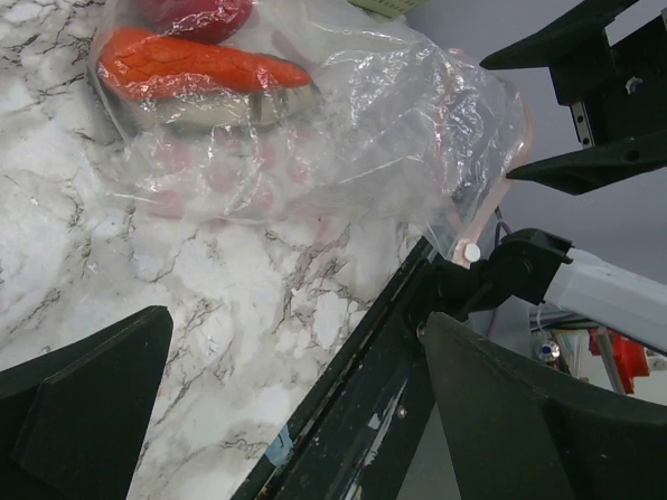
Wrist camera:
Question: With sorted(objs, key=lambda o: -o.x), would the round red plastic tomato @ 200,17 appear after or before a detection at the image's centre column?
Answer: after

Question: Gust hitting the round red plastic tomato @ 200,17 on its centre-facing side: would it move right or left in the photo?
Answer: left

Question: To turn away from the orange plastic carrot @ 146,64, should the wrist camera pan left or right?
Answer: right

